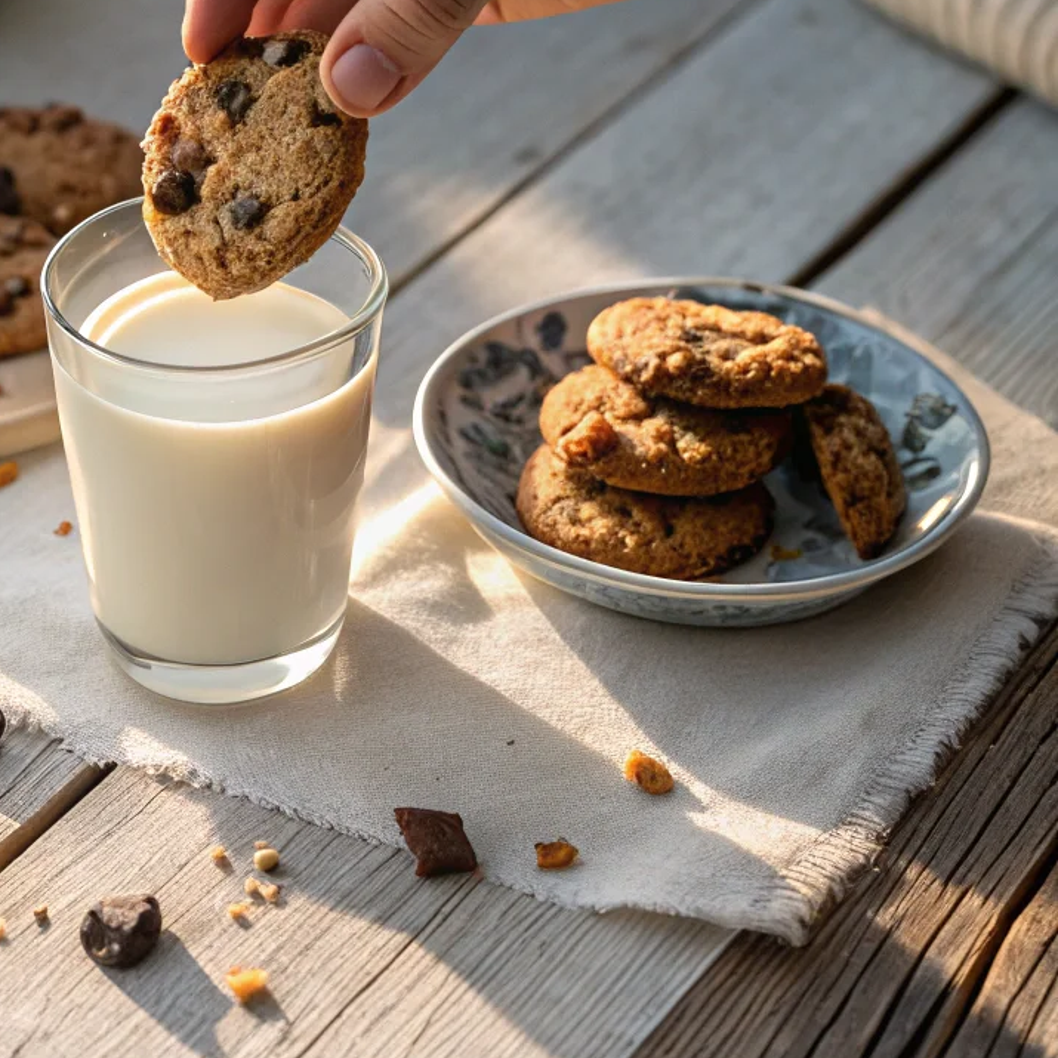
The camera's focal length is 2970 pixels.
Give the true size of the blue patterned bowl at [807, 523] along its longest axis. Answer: 13.2 cm
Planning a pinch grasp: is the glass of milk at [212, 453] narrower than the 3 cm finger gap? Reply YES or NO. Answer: NO
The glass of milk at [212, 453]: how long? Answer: 10.9 cm
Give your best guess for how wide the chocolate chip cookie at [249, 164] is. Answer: 5.8 cm
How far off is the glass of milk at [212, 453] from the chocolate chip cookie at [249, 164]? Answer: 6.1 cm
